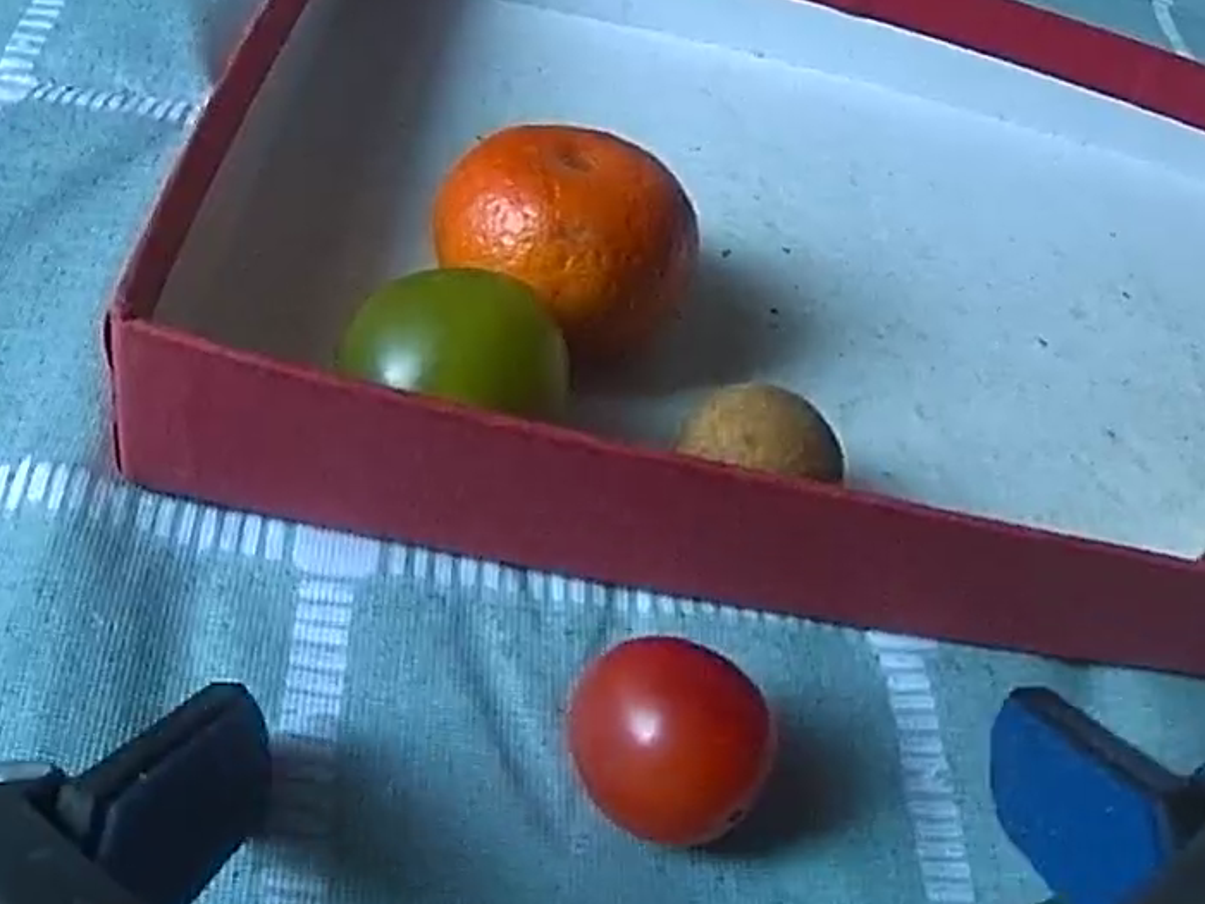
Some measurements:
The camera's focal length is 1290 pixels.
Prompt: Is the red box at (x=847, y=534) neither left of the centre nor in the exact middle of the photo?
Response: yes

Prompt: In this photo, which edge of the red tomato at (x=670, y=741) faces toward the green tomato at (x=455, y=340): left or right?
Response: left

